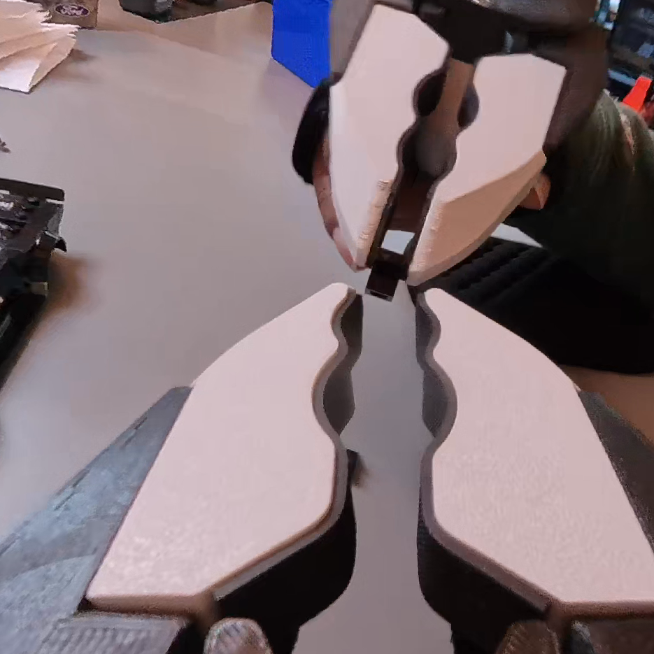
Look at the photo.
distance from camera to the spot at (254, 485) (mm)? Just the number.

77

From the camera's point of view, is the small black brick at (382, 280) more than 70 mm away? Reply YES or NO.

YES

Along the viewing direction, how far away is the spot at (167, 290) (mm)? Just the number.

310

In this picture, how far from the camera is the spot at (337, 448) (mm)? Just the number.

83

